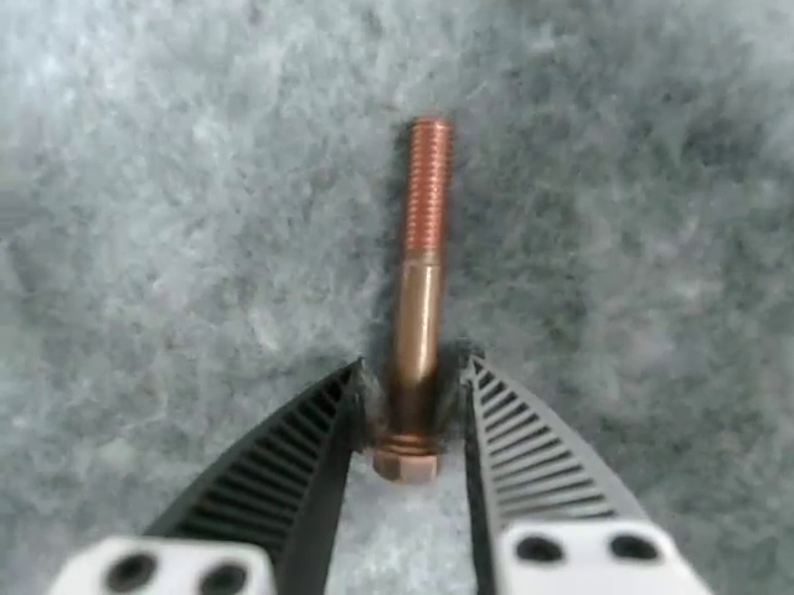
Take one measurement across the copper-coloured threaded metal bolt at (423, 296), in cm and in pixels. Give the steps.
True span ≈ 7.3 cm
Edge pixels: (403, 482), (443, 118)
Span in pixels = √((443 − 403)² + (482 − 118)²) = 366 px
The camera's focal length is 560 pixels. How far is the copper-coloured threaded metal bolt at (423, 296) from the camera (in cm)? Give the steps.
Depth = focal length × true span / span in pixels = 560 × 7.3 / 366 = 11.2 cm
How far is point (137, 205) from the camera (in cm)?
12.4
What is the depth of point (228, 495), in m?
0.09
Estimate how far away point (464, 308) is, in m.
0.12
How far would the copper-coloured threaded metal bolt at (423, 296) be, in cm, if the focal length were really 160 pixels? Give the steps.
Depth = focal length × true span / span in pixels = 160 × 7.3 / 366 = 3.2 cm
